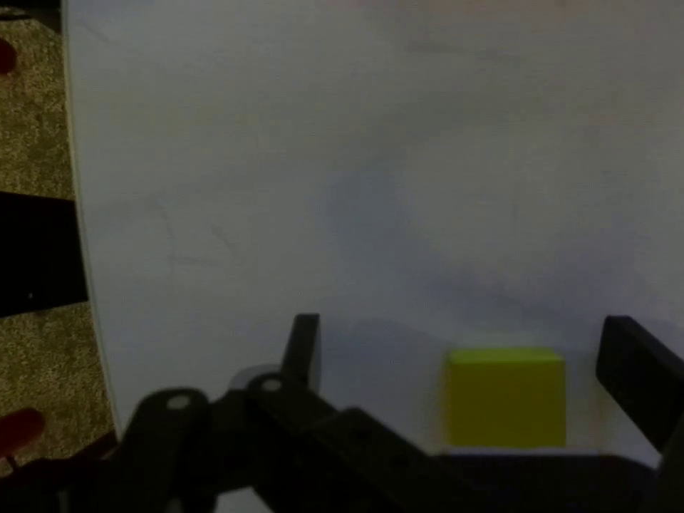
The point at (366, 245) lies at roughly 17 centimetres from the camera.
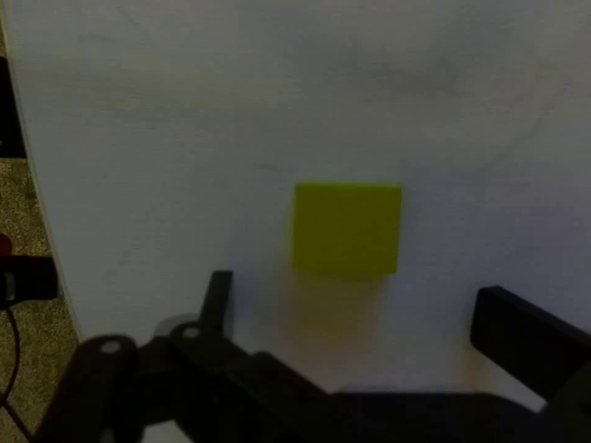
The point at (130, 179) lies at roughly 16 centimetres from the camera.
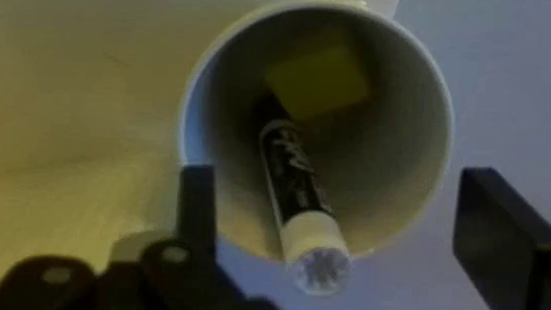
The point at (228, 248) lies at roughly 35 centimetres from the camera.
